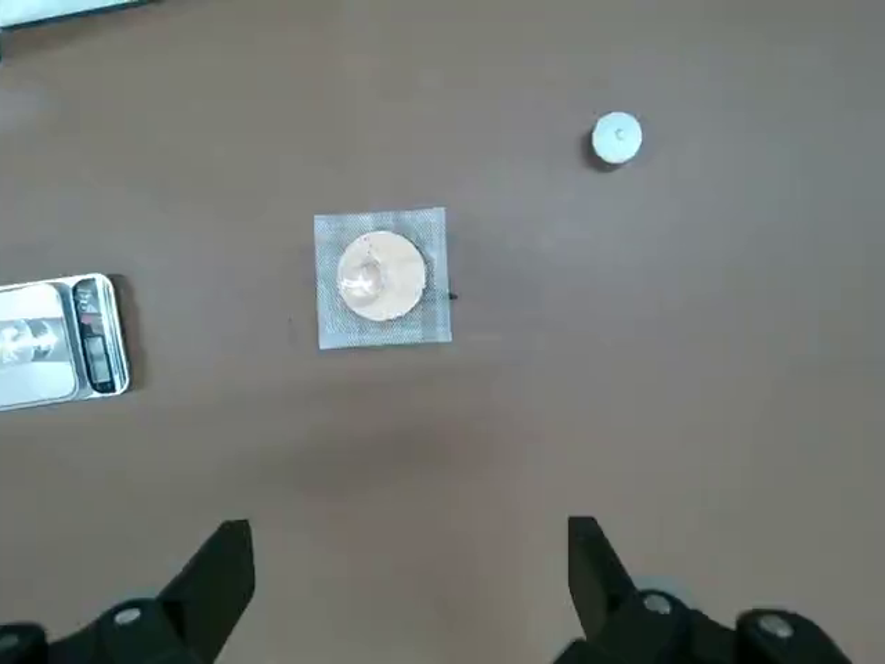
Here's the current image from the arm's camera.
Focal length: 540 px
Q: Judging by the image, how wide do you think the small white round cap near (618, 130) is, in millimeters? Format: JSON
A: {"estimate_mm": 52}
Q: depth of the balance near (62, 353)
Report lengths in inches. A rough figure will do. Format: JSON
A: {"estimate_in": 25}
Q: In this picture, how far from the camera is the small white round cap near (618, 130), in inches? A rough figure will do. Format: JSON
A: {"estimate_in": 22}
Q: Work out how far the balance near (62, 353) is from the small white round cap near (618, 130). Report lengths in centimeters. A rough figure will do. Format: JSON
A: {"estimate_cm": 69}
